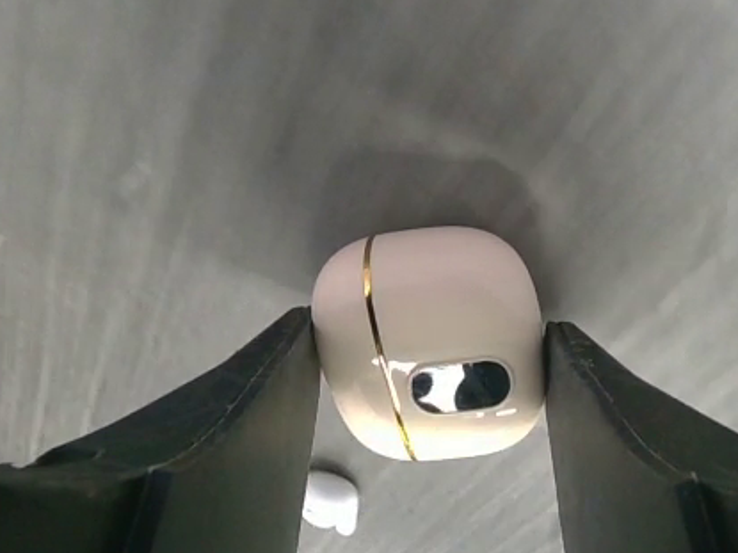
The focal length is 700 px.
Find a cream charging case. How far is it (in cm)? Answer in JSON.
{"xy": [425, 313], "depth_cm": 12.8}
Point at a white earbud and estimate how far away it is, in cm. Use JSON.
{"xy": [329, 495], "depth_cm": 19.9}
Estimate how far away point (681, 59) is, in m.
0.11
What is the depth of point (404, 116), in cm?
12.6
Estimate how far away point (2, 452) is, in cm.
22.6
